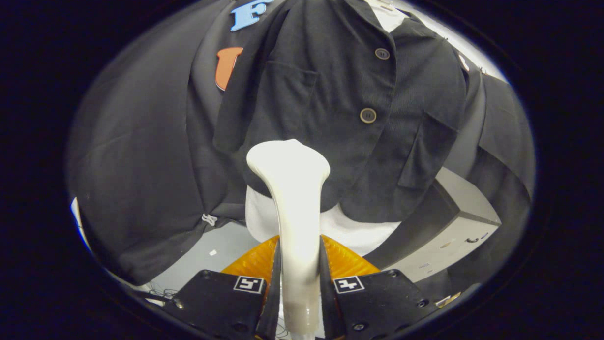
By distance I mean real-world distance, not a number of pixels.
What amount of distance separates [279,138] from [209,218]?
1.171 metres

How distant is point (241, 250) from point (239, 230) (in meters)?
0.194

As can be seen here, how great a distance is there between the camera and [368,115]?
0.582 feet

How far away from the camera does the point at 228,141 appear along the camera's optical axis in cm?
22.8

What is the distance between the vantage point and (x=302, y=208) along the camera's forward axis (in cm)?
12.9

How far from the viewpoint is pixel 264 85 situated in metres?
0.175

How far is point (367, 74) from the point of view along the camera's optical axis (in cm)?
15.5

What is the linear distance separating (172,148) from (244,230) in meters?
0.850

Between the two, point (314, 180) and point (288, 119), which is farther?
point (288, 119)

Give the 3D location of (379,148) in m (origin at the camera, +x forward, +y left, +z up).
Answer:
(0.196, -0.105, 0.033)

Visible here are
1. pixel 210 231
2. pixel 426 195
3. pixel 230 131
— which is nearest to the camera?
pixel 230 131

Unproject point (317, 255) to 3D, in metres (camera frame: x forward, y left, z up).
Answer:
(0.107, -0.012, -0.076)

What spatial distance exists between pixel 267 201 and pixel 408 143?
241 millimetres

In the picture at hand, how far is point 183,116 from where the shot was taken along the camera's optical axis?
0.559 meters

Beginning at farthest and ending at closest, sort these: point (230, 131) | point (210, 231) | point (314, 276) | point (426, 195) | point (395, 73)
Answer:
point (210, 231)
point (426, 195)
point (230, 131)
point (395, 73)
point (314, 276)

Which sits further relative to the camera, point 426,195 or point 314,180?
point 426,195

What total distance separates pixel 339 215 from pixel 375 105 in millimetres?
202

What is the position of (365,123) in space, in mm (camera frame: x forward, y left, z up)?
(183, -81, 69)

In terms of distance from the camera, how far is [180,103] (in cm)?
50.5

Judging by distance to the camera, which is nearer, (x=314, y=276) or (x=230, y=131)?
(x=314, y=276)

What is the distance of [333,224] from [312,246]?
6.39 inches

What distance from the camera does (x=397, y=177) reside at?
0.689 feet

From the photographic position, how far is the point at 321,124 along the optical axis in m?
0.194
